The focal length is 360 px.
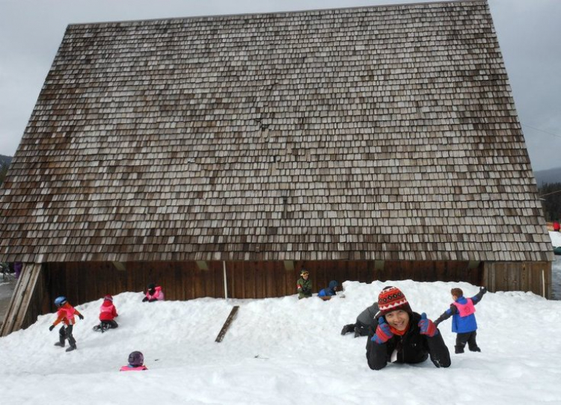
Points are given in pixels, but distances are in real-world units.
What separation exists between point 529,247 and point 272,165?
668cm

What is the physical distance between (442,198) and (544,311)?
3272 millimetres

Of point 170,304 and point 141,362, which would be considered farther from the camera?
point 170,304

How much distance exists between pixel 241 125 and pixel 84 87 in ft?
18.3

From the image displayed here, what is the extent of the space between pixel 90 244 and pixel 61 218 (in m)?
1.29

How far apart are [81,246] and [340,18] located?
10.8m

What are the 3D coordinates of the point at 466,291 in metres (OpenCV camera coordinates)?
(4.29, 2.05, 8.41)

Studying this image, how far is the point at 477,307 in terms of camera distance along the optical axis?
8.02 metres

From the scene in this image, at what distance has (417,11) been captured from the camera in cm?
1223

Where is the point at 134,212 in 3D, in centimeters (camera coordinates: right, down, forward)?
(-400, 28, 996)

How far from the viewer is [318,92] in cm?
1120

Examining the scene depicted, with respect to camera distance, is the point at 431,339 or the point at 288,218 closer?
the point at 431,339

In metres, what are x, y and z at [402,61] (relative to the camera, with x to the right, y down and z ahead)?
(3.79, -4.40, 11.38)

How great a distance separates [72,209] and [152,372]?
748 centimetres

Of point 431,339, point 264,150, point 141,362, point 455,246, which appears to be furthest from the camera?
point 264,150

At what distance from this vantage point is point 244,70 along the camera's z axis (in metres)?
11.9

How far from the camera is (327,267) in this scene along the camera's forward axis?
31.9 feet

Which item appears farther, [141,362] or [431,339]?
[141,362]

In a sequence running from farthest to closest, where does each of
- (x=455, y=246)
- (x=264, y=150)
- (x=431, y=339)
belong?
(x=264, y=150)
(x=455, y=246)
(x=431, y=339)

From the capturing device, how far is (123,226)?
9.79 metres

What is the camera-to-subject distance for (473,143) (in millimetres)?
9969

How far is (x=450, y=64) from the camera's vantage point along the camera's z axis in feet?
36.6

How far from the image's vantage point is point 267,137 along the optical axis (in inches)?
420
